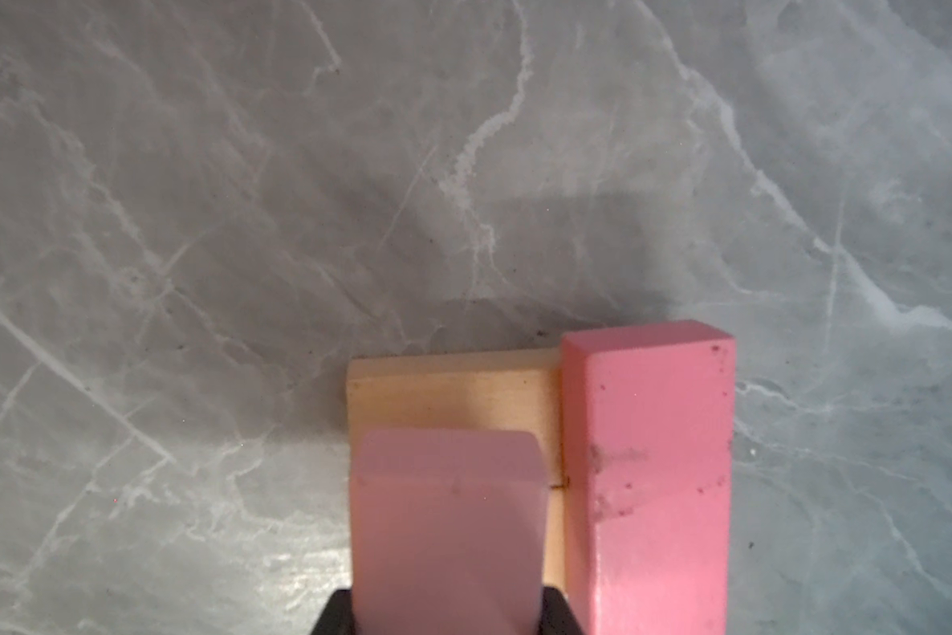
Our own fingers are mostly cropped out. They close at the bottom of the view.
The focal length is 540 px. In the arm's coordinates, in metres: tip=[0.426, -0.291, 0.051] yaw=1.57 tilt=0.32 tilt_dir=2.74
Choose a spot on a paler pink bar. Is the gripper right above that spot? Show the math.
Paler pink bar: at (446, 523)
Spot straight below the gripper: (442, 624)
Error right in the picture ≈ -0.001 m
Error up in the picture ≈ 0.024 m
Picture right, in the arm's axes = (cos(yaw), sin(yaw)) = (cos(1.57), sin(1.57)) = (0.001, 1.000)
Picture up, in the arm's axes = (-sin(yaw), cos(yaw)) = (-1.000, 0.001)
Move = error right * picture right + error up * picture up = -0.001 * (0.001, 1.000) + 0.024 * (-1.000, 0.001) = (-0.024, -0.001) m
Goal = tip + move = (0.426, -0.291) + (-0.024, -0.001) = (0.402, -0.292) m
Length of the move = sqrt((-0.024)^2 + (-0.001)^2) = 0.024 m
Lined up (within 0.02 m)? 0.024 >= 0.02, so no
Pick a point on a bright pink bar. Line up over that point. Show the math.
Bright pink bar: at (655, 490)
Spot straight below the gripper: (442, 624)
Error right in the picture ≈ 0.041 m
Error up in the picture ≈ 0.017 m
Picture right, in the arm's axes = (cos(yaw), sin(yaw)) = (cos(1.57), sin(1.57)) = (0.001, 1.000)
Picture up, in the arm's axes = (-sin(yaw), cos(yaw)) = (-1.000, 0.001)
Move = error right * picture right + error up * picture up = 0.041 * (0.001, 1.000) + 0.017 * (-1.000, 0.001) = (-0.017, 0.041) m
Goal = tip + move = (0.426, -0.291) + (-0.017, 0.041) = (0.409, -0.250) m
Length of the move = sqrt((-0.017)^2 + 0.041^2) = 0.044 m
Lined up already (within 0.02 m)? 0.044 >= 0.02, so no
